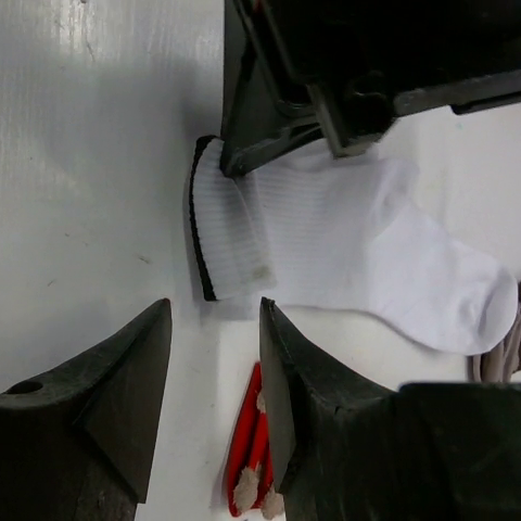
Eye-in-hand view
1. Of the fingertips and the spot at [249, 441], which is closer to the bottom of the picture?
The spot at [249, 441]
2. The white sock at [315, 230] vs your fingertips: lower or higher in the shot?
Higher
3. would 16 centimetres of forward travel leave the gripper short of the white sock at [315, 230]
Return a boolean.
False
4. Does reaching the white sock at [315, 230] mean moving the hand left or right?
Right
